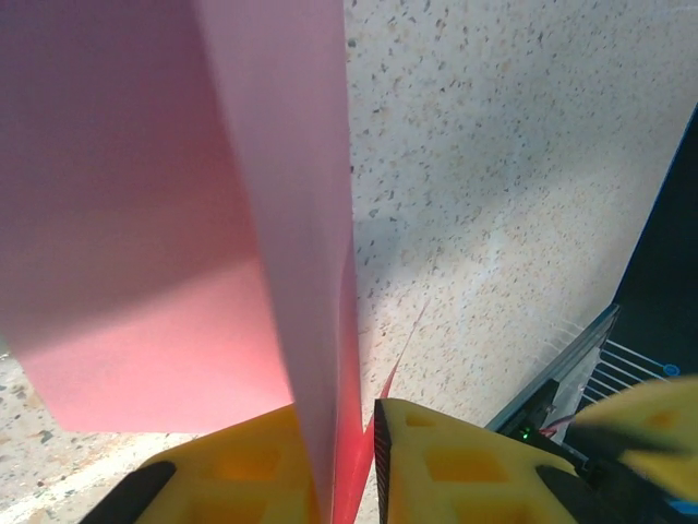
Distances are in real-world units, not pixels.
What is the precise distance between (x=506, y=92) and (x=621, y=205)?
283 mm

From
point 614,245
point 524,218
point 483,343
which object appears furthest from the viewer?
point 614,245

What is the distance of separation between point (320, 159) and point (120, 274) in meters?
0.06

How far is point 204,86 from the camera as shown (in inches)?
3.55

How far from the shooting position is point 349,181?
0.13 metres

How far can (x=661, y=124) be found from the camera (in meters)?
0.38

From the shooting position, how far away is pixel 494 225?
0.718 ft

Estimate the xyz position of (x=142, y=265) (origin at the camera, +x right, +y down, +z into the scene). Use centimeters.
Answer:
(-4.7, 0.1, 9.6)

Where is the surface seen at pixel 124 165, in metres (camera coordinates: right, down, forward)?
(-0.045, -0.019, 0.085)

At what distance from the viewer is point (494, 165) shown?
19.5 centimetres

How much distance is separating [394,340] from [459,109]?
0.332 ft

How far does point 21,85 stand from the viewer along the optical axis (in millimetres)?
71

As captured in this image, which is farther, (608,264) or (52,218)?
(608,264)

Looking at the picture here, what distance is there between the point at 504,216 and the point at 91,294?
193 mm

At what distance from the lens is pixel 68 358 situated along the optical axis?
0.09 metres

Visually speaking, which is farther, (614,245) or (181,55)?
(614,245)

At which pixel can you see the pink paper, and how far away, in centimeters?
[142, 186], 8.9 centimeters

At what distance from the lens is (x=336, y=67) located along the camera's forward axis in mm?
113
